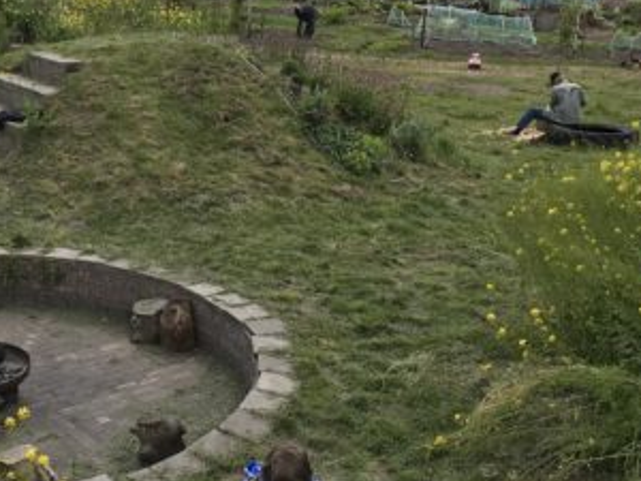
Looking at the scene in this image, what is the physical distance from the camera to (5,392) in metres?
5.68

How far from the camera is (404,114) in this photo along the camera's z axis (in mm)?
11501

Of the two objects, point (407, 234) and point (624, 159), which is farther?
point (407, 234)

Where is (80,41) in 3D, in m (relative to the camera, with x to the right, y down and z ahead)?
(-2.92, -2.42, 11.69)

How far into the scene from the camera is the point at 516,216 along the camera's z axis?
615 cm

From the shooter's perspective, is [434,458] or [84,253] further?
[84,253]

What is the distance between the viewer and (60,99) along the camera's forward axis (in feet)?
32.5

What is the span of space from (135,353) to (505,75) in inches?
552

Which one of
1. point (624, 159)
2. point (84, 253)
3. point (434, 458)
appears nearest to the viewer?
point (434, 458)

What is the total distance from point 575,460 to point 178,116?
6.14m

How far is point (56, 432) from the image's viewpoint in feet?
18.0

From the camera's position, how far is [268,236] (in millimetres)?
8109

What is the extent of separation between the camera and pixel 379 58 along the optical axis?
2055cm

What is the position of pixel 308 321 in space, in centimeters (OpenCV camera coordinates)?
(-8, 53, 651)

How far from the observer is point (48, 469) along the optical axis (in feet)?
15.4

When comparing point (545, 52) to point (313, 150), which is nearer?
point (313, 150)

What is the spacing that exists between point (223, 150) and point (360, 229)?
1766mm

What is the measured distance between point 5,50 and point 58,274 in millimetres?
6763

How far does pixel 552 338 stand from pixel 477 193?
479 centimetres

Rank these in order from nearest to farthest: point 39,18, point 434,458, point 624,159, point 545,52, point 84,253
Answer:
point 434,458
point 624,159
point 84,253
point 39,18
point 545,52

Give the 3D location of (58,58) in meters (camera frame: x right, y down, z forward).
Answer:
(-2.89, -2.01, 10.60)

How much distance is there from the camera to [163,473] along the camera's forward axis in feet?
15.0

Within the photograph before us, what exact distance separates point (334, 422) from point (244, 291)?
1905mm
